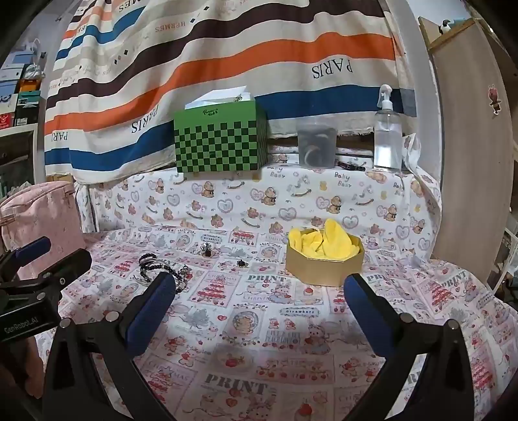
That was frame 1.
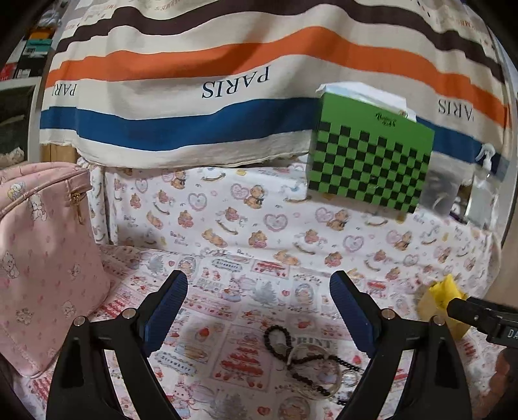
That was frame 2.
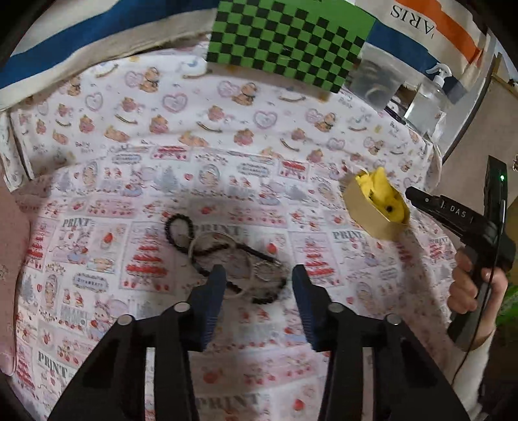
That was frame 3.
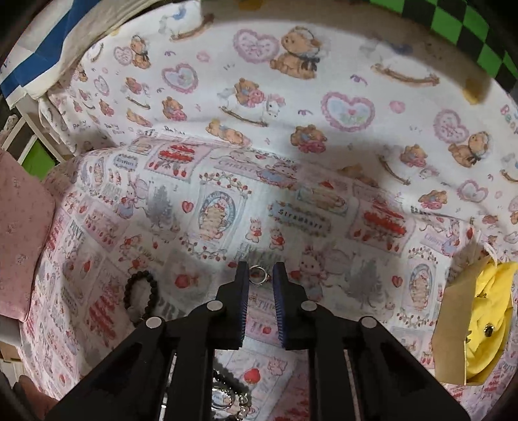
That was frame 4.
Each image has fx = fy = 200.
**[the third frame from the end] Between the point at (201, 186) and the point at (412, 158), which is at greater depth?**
The point at (201, 186).

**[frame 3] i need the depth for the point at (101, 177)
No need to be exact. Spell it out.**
Eight inches.

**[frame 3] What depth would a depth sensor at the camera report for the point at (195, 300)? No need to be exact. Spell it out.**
Three inches.

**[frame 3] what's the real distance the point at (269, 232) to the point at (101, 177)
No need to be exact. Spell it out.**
Nine inches.

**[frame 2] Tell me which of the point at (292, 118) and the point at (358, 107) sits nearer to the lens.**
The point at (358, 107).

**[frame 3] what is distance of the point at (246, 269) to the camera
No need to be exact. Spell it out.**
Seven inches.

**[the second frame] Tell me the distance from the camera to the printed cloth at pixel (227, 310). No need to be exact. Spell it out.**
Nine inches.

